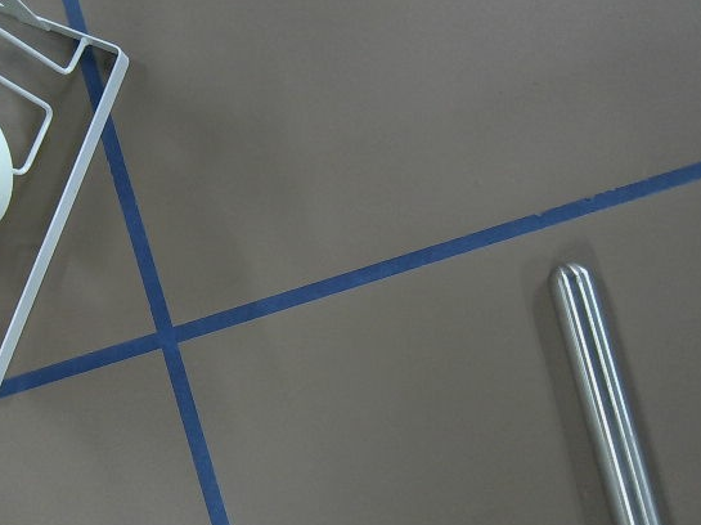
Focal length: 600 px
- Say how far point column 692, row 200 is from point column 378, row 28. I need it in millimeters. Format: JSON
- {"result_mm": 216}
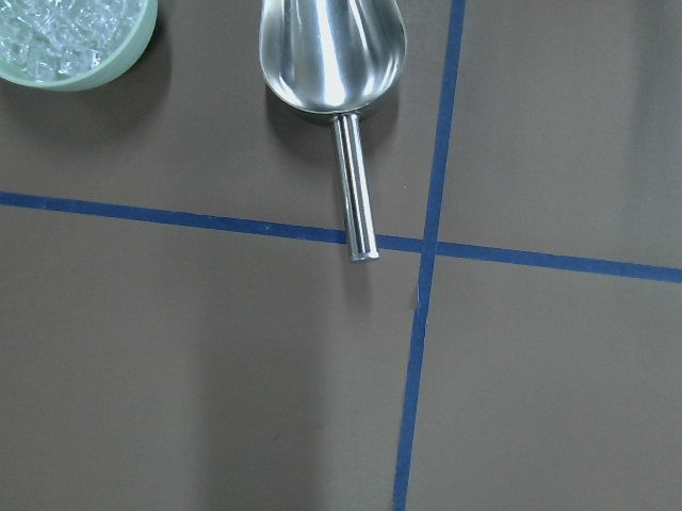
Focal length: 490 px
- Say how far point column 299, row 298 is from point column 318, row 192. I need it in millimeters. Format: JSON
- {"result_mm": 79}
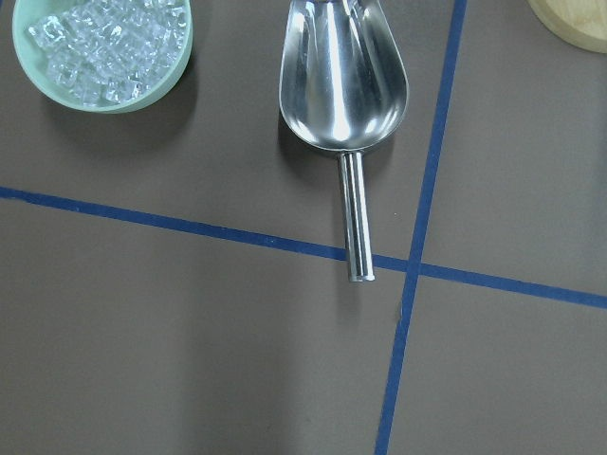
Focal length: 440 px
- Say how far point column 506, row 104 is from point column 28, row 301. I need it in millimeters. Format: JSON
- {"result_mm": 435}
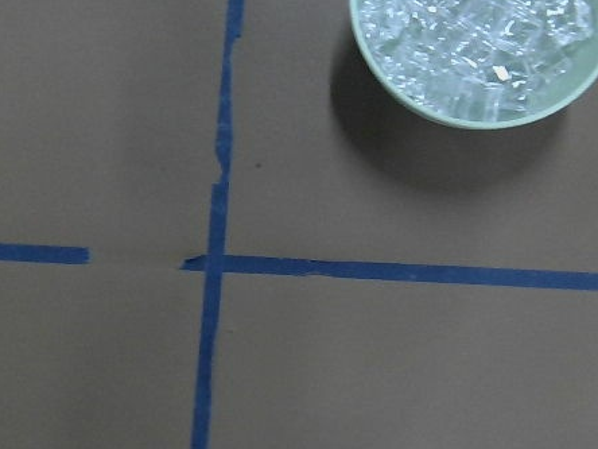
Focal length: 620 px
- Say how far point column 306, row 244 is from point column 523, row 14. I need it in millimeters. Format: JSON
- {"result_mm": 171}
